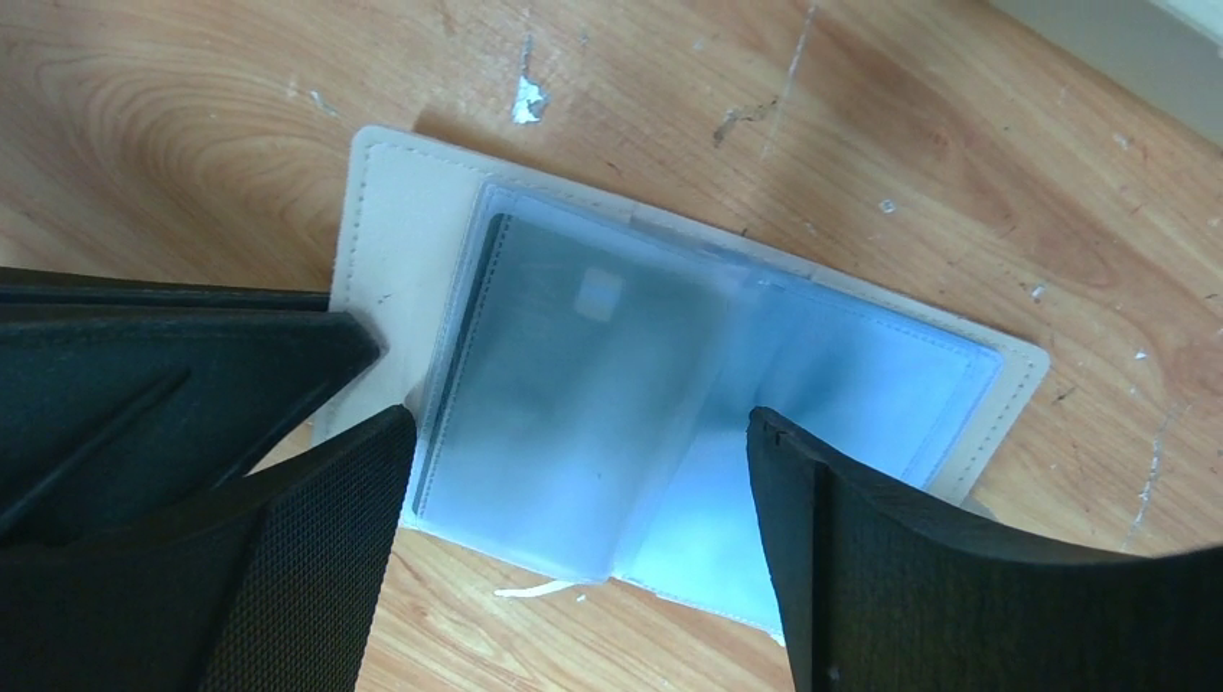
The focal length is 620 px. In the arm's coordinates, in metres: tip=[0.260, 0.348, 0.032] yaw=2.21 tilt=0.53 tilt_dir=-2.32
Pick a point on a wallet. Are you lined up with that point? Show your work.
Wallet: at (592, 327)
Where the gripper would land: (580, 423)
Offset right in the picture: about 0.003 m
Offset up in the picture: about 0.025 m
Picture right, in the arm's axes = (cos(yaw), sin(yaw)) = (cos(2.21), sin(2.21)) = (-0.597, 0.803)
Picture up, in the arm's axes = (-sin(yaw), cos(yaw)) = (-0.803, -0.597)
Move = offset right * picture right + offset up * picture up = 0.003 * (-0.597, 0.803) + 0.025 * (-0.803, -0.597) = (-0.022, -0.013) m
Target = tip + move = (0.260, 0.348) + (-0.022, -0.013) = (0.238, 0.335) m
Length of the move = sqrt((-0.022)^2 + (-0.013)^2) = 0.026 m
Lined up (within 0.02 m)? 0.026 >= 0.02, so no
